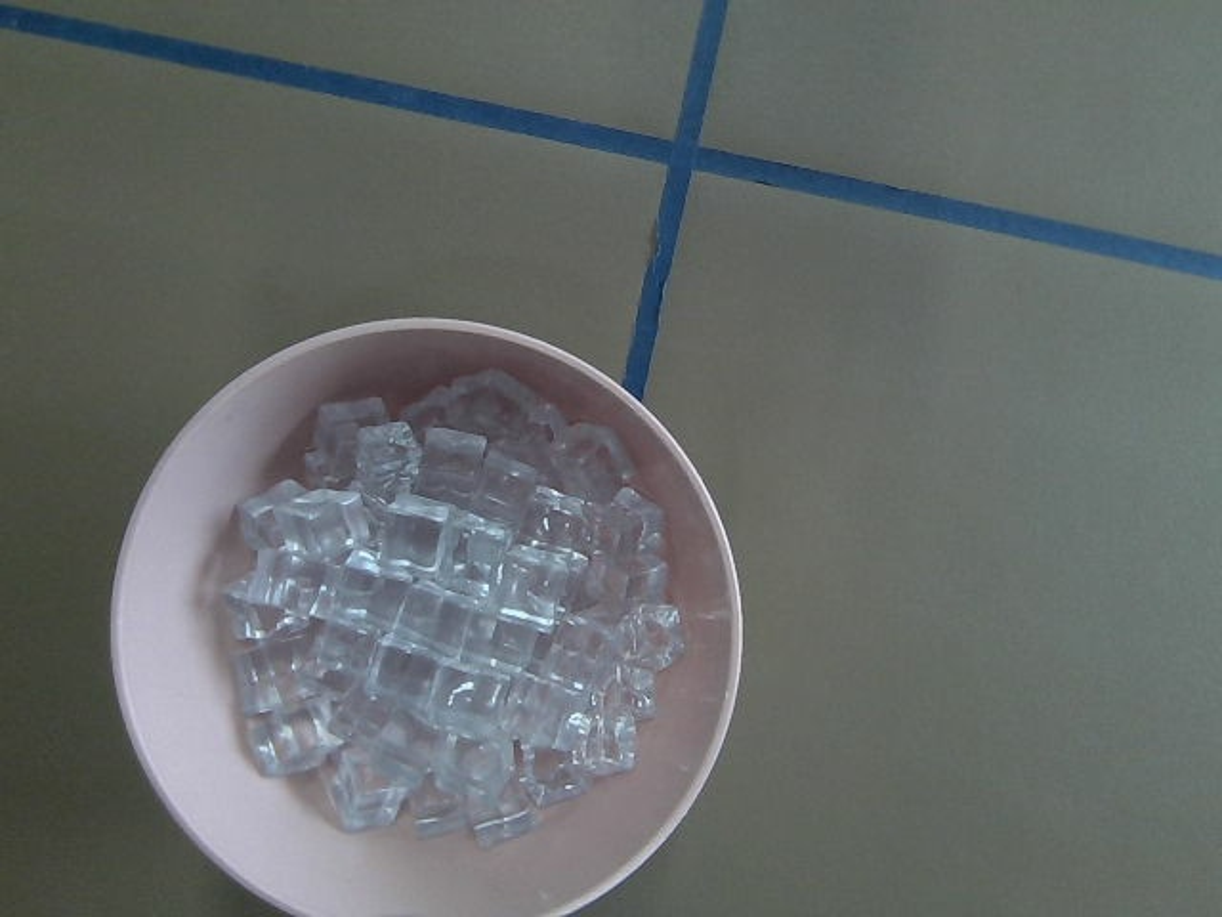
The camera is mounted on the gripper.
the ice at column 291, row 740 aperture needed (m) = 0.03
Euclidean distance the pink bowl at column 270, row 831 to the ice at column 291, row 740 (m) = 0.03
